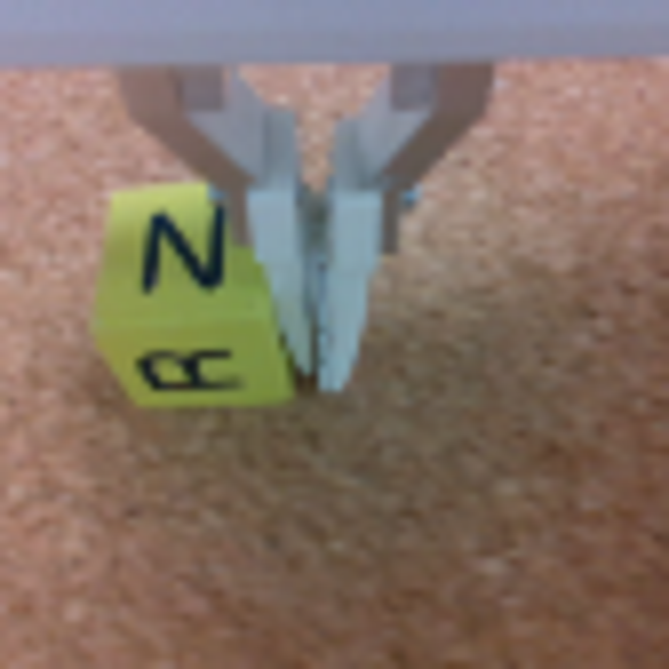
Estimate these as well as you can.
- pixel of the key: No key in view
- yellow block pixel: [203, 298]
